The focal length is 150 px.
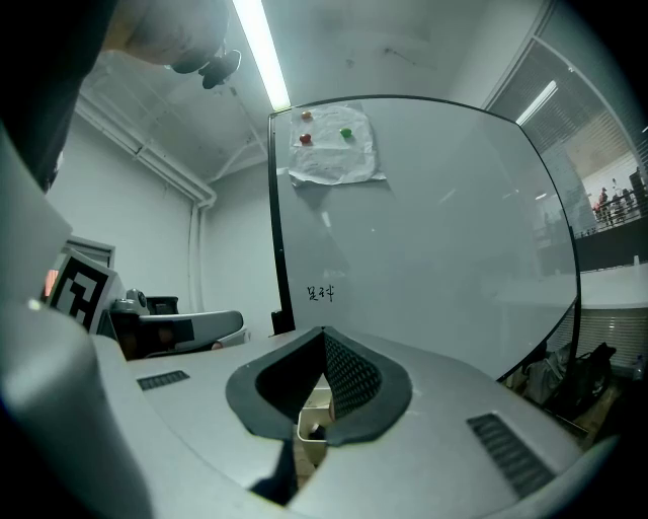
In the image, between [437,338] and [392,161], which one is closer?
[437,338]

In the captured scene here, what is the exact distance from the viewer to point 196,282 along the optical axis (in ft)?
6.321

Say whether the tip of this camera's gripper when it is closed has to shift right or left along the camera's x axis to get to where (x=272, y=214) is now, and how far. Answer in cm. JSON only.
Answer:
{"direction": "left", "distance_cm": 9.9}

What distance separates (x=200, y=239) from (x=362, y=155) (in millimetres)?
2843

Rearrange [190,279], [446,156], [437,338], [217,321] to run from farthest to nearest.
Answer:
[190,279]
[446,156]
[437,338]
[217,321]

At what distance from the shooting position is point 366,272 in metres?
0.269

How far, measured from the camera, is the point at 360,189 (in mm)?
291

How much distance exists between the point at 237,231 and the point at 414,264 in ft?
8.133

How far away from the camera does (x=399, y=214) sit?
10.97 inches

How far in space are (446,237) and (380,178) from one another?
0.184m

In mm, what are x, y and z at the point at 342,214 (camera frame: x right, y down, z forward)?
(35, -81, 287)

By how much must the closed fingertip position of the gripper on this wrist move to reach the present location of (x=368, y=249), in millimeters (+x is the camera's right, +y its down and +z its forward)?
(87, -65, 168)

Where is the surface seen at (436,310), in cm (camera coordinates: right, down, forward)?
(21.9, 10.6, 24.9)

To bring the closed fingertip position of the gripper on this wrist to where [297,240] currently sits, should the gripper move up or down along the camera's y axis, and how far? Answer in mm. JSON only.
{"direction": "up", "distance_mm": 82}

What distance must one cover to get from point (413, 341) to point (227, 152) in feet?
10.512

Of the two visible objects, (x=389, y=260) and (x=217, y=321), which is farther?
(x=389, y=260)

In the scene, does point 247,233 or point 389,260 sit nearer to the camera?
point 389,260

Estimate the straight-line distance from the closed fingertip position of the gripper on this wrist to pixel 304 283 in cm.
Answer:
17.0

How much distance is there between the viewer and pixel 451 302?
0.813 ft

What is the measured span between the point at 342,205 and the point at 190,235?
2799 mm

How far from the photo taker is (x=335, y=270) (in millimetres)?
273

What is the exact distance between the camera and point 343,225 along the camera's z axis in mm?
284

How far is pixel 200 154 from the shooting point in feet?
6.113

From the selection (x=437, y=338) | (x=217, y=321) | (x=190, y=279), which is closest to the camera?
(x=217, y=321)

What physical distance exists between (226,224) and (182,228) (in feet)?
2.345

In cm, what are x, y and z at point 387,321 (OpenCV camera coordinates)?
(11.5, 11.9, 25.4)

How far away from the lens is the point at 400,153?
297 millimetres
